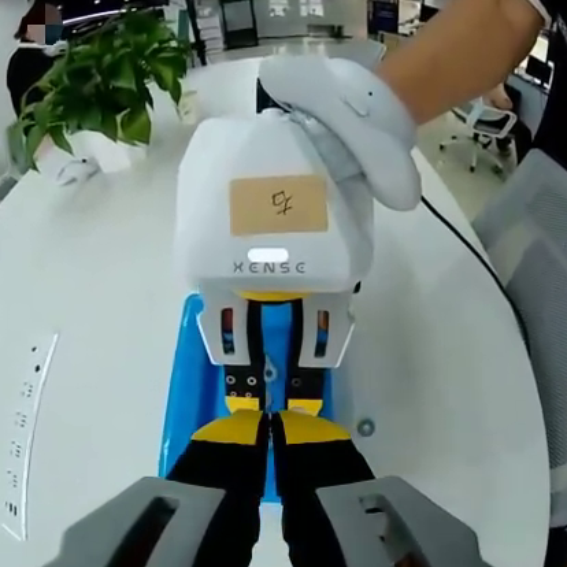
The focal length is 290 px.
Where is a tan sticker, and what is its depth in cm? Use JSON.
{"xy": [270, 204], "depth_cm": 7.2}
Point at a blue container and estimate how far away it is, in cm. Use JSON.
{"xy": [197, 388], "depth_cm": 24.1}
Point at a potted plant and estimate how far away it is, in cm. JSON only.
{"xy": [96, 86], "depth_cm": 33.0}
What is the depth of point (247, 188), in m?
0.073
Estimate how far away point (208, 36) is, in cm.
422.4
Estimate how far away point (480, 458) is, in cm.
17.4
